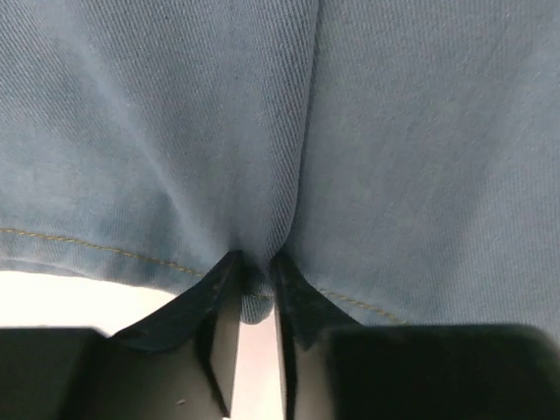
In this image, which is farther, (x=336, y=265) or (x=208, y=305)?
(x=336, y=265)

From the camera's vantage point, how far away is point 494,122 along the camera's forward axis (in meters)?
0.11

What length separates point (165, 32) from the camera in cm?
9.8

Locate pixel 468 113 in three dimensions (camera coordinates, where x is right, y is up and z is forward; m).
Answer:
(0.052, 0.027, 0.107)

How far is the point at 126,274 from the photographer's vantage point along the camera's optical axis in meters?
0.14

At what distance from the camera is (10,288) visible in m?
0.20

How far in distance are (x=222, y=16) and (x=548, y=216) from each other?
0.11m

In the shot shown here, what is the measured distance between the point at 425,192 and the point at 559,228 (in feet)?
0.14

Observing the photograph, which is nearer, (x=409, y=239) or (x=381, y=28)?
(x=381, y=28)

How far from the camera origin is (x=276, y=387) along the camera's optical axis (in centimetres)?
20.2

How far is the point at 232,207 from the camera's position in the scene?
128 millimetres

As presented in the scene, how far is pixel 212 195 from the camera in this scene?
0.13m

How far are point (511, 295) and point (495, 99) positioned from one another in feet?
0.25

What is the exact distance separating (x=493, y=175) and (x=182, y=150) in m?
0.09

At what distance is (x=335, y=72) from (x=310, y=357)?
79mm

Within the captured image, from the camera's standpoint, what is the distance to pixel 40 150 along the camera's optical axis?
12.2cm

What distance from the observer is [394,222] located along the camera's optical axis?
0.434ft

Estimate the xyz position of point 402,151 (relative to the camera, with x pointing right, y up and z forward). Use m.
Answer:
(0.036, 0.017, 0.116)

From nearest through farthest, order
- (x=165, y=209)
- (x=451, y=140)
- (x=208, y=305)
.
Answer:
(x=208, y=305)
(x=451, y=140)
(x=165, y=209)

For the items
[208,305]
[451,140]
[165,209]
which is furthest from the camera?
[165,209]

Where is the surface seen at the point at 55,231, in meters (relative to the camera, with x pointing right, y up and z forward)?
(-0.082, -0.008, 0.137)

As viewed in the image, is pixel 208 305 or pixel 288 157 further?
pixel 288 157

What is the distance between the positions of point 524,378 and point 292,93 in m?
0.09
